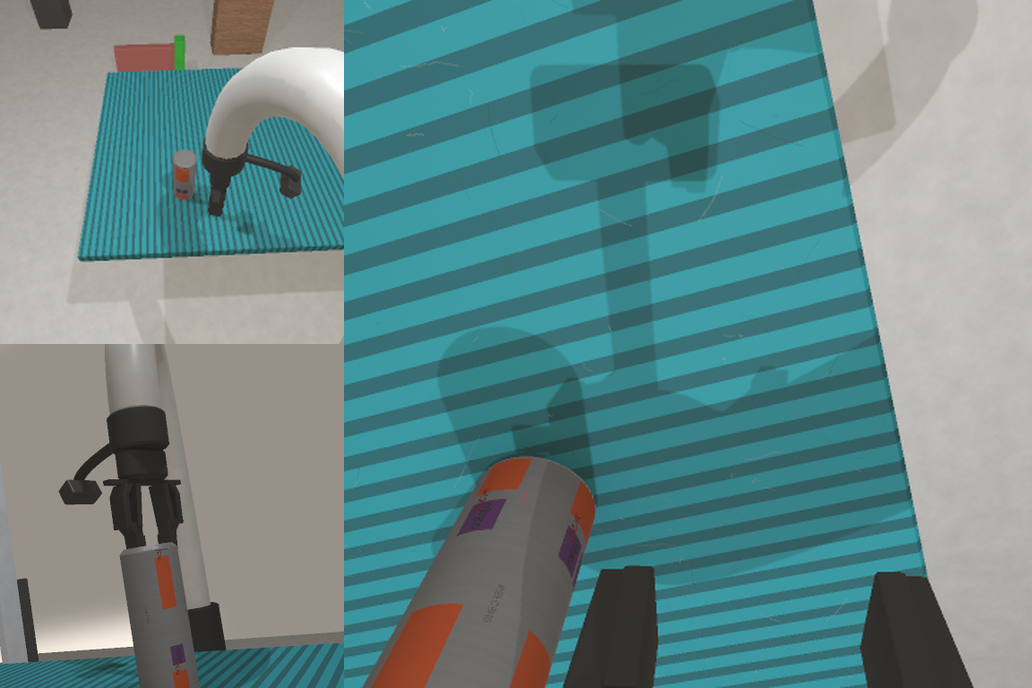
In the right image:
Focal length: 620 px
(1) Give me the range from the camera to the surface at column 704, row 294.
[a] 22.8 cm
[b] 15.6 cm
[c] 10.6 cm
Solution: a
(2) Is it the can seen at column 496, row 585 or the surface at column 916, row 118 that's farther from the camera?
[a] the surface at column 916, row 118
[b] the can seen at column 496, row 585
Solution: a
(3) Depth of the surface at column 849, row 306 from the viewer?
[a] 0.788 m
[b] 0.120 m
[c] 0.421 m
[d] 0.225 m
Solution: d
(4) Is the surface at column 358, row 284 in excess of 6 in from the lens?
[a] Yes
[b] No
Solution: a
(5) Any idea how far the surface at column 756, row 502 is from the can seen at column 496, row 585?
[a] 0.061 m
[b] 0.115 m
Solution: b
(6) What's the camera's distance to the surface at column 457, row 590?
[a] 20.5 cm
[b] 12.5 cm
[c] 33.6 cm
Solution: a
